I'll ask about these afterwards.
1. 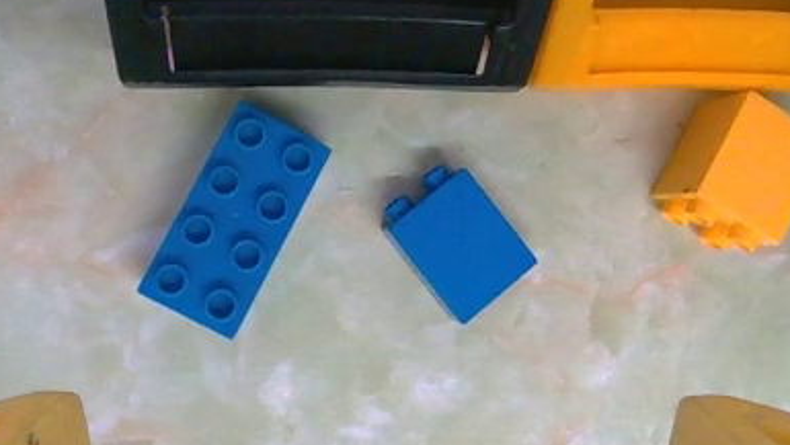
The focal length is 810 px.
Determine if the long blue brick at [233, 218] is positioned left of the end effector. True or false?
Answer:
true
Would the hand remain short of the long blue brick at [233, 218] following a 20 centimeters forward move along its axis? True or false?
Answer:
false
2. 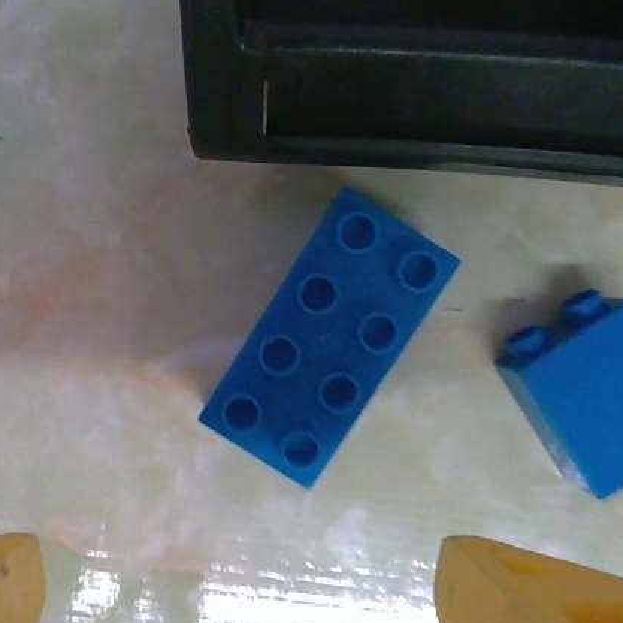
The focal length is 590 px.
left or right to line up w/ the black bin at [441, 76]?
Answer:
right
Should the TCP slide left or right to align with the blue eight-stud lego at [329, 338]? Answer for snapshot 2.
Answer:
right
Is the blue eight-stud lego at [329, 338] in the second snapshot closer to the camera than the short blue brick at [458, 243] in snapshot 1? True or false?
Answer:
true
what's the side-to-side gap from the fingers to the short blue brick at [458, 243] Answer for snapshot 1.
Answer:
right: 2.4 centimeters
